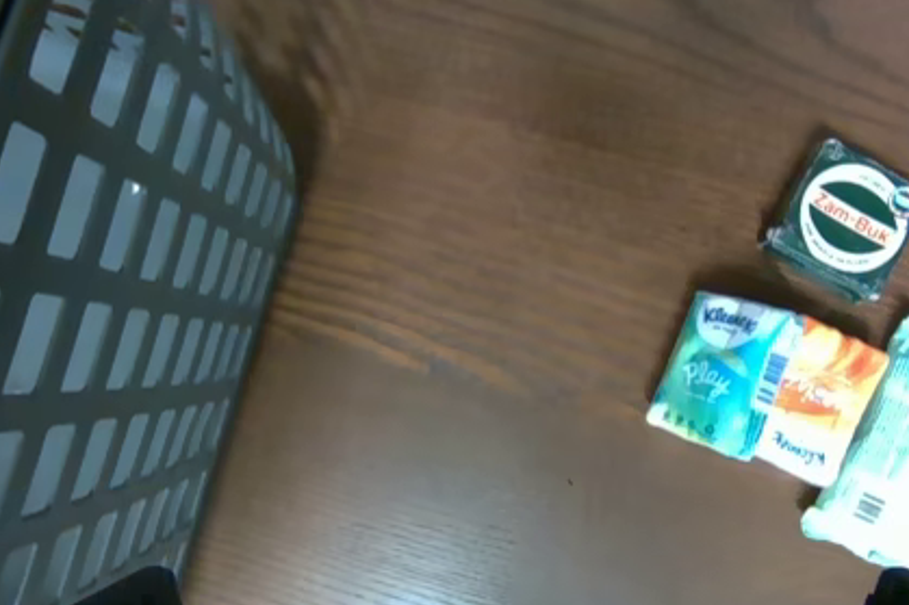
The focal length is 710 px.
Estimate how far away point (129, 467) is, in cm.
26.1
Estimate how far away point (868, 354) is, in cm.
35.2
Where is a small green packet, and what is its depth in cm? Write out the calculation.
Position in the image: (855, 207)
Opposite edges: (816, 276), (879, 165)
Size in the image = √((879 − 816)² + (276 − 165)²) = 128 px
Real size ≈ 6.5 cm
Distance = focal length × real size ÷ size in the image = 710 × 6.5 ÷ 128 = 36.1 cm
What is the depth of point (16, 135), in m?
0.159
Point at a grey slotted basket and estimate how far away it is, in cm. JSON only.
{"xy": [27, 423], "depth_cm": 18.9}
